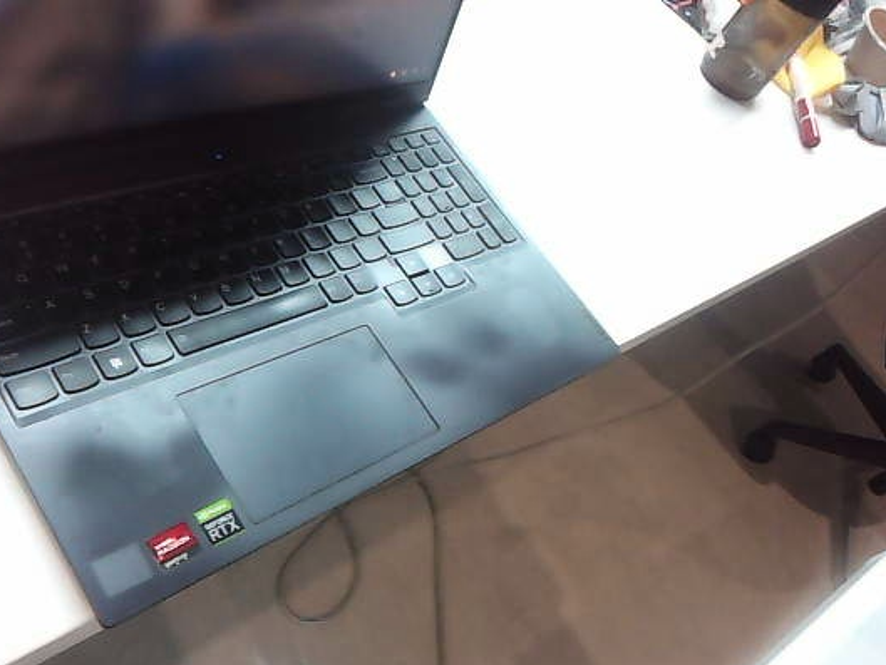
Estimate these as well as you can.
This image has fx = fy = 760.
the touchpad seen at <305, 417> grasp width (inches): 3.0
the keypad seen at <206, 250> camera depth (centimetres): 42.4
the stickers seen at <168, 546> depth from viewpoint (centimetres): 33.5
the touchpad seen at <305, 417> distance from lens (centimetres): 39.2
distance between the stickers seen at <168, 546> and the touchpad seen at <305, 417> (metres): 0.096
